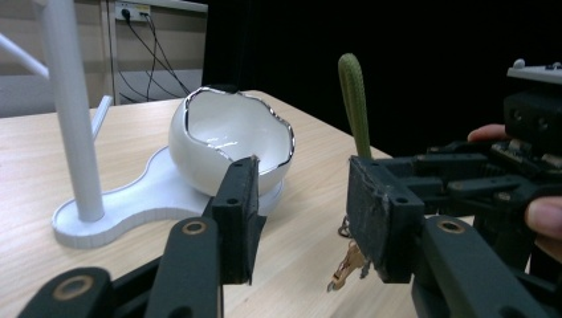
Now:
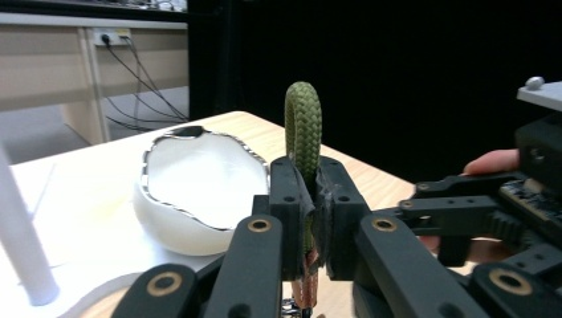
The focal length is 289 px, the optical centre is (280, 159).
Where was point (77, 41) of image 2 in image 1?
[99, 13]
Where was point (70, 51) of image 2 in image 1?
[91, 22]
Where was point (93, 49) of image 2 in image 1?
[113, 23]
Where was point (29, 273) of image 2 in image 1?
[84, 189]
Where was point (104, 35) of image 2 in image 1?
[124, 9]
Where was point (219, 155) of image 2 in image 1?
[246, 117]
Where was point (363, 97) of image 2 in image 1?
[375, 92]
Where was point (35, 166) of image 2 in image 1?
hidden
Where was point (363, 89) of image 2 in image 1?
[376, 84]
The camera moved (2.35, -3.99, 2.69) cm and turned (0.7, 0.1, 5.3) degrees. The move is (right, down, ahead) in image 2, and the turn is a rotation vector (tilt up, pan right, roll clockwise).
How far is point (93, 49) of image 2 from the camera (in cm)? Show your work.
Match in image 1: (113, 23)
Lens distortion: small
Without the rotation = (113, 23) rotated by (-0.7, -0.1, -5.3) degrees = (102, 43)
Shift in x = 102 − 93 = 9 px, too small to triangulate
Estimated depth ≈ 133.3 cm
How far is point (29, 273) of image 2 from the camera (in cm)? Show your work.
Match in image 1: (84, 189)
Lens distortion: small
Without the rotation = (84, 189) rotated by (-0.7, -0.1, -5.3) degrees = (87, 211)
Shift in y = 211 − 273 = -62 px
Pixels from centre = 211 − 159 = 52 px
Depth = (focal length × move down − pixels from centre × move ahead) ÷ shift = (289 × (-3.99) − 52 × 2.69) ÷ (-62) = (-1153.11 − 139.88) ÷ (-62) = -1292.99 ÷ (-62) = 20.9 cm
